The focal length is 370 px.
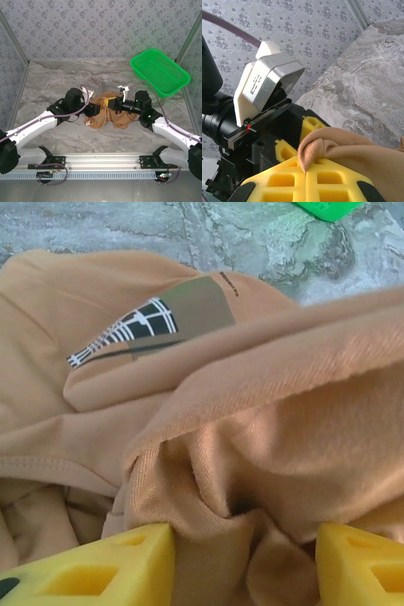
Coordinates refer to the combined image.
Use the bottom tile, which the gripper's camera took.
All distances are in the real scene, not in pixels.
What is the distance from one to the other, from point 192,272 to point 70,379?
143 millimetres

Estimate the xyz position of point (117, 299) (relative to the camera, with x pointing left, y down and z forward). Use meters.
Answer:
(0.060, -0.075, 0.273)

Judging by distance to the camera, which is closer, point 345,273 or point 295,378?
point 295,378

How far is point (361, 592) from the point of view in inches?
2.31

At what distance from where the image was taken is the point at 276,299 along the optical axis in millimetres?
285

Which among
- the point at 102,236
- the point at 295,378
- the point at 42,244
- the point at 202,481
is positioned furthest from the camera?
the point at 102,236

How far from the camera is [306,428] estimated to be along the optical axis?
0.081 metres

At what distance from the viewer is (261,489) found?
0.093 m

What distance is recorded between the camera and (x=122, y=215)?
33.8 cm

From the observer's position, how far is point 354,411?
0.075 m

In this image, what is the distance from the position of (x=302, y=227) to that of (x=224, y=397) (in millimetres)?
431

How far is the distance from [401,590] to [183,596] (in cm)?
6.0

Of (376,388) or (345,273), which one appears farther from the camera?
(345,273)

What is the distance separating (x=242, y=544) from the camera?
9.5 centimetres

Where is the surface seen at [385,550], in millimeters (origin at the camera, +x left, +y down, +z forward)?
(-37, 29, 70)

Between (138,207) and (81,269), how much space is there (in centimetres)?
11.8

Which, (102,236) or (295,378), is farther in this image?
(102,236)

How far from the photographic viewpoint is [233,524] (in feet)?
0.303

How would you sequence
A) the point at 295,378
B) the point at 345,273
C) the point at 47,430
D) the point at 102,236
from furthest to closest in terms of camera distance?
the point at 345,273, the point at 102,236, the point at 47,430, the point at 295,378

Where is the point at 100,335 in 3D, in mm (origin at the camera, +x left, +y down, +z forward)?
(69, -48, 264)

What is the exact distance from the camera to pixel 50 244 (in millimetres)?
301

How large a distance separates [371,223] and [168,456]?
1.795 ft

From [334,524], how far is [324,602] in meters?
0.018
